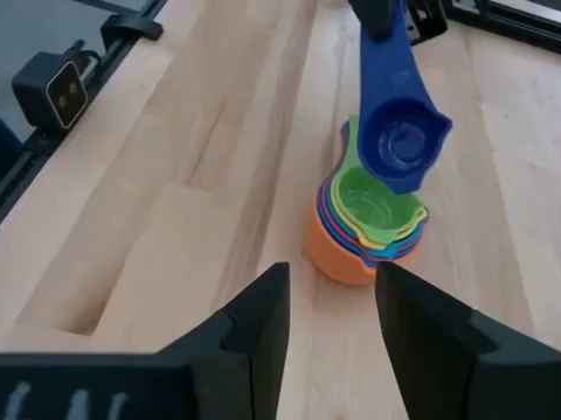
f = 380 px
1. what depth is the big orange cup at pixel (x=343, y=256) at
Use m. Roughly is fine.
0.26
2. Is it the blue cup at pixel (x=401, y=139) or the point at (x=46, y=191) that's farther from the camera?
point at (x=46, y=191)
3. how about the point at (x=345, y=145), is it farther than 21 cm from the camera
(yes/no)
yes
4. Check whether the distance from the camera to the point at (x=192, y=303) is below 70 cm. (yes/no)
yes
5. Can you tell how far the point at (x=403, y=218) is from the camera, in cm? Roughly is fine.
27
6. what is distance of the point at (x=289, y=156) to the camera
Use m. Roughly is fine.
0.36
